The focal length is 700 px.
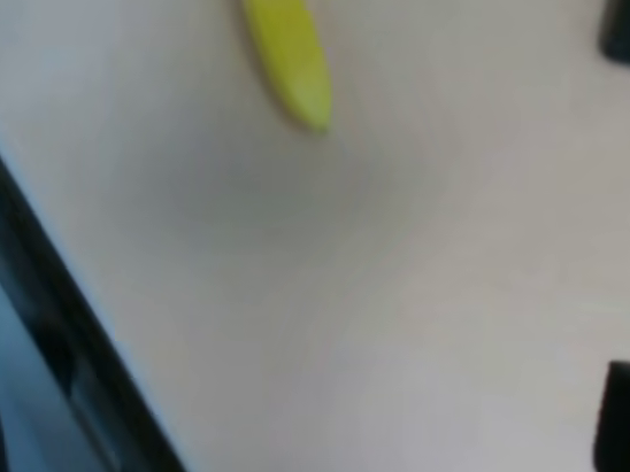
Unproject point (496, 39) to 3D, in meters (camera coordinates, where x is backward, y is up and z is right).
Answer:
(-0.401, 0.111, 0.102)

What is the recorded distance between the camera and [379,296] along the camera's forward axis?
358 millimetres

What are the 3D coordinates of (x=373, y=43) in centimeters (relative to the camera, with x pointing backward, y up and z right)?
(-39.4, 10.6, 3.2)

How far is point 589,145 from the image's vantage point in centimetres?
39.0

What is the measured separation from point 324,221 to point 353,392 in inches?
3.49

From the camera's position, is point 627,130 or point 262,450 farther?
point 627,130

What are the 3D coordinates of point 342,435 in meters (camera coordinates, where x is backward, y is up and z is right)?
(-0.338, -0.097, 0.013)

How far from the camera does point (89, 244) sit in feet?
1.157

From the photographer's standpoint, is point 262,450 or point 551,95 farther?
point 551,95

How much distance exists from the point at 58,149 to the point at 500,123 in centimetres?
23.3

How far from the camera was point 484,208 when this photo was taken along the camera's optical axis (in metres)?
0.375

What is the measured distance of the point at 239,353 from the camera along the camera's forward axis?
34.5 centimetres

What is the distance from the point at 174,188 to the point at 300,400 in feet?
0.408

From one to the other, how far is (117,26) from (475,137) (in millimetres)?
198

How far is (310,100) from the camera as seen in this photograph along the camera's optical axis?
1.169ft

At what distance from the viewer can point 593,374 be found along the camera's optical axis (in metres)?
0.356

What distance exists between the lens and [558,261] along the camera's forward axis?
0.371 m

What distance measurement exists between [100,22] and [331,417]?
0.775 ft

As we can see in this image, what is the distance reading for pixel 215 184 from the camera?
366 mm

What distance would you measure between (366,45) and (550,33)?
0.107m
